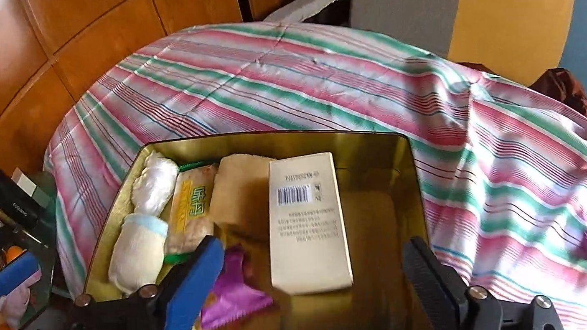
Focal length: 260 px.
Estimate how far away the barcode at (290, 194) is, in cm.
18.9
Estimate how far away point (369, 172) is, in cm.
24.2
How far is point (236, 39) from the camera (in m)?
0.464
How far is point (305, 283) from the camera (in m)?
0.149
